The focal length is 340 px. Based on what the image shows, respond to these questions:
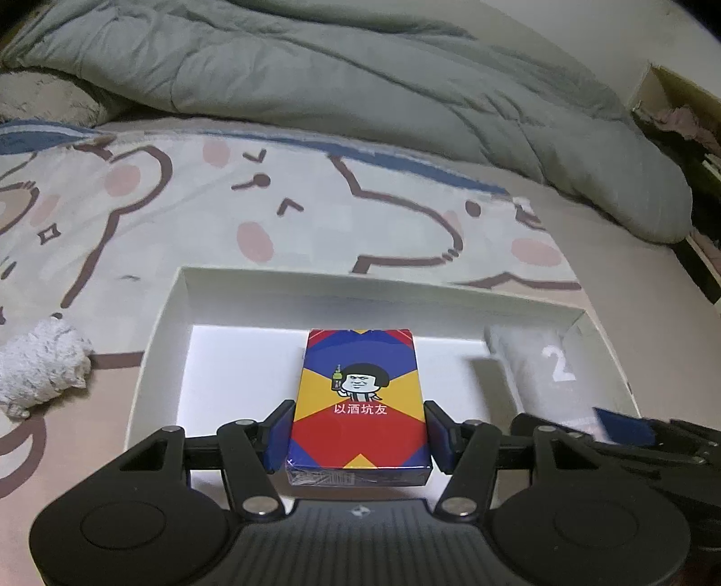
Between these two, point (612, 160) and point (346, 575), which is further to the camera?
point (612, 160)

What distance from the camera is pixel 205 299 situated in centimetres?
18.4

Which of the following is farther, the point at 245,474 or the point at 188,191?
the point at 188,191

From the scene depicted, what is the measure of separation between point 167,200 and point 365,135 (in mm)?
343

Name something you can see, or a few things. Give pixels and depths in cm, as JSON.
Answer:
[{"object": "colourful cartoon-printed card box", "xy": [358, 400], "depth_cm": 14.1}, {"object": "shallow white cardboard tray", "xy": [162, 315], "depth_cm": 14.6}]

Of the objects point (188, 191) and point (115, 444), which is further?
point (188, 191)

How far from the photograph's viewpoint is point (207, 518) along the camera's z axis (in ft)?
0.17

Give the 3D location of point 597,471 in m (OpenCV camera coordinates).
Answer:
(0.059, 0.035, 0.062)

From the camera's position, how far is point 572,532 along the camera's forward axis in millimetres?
45

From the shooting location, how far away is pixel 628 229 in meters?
0.65

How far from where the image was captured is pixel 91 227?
8.63 inches

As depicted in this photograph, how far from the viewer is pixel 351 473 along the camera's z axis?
0.12 meters

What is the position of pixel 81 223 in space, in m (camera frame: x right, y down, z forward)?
(-0.257, -0.098, 0.219)

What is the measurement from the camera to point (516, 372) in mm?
178

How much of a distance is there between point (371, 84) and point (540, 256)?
0.38 m

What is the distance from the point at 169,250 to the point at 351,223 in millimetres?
164

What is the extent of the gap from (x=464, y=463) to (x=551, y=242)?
1.245 feet

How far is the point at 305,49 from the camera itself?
0.42 metres
